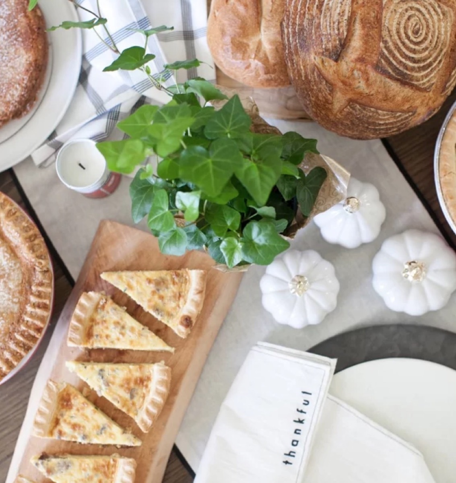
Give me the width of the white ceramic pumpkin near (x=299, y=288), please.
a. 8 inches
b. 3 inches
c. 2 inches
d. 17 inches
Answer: b
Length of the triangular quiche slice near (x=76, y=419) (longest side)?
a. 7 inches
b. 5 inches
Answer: b
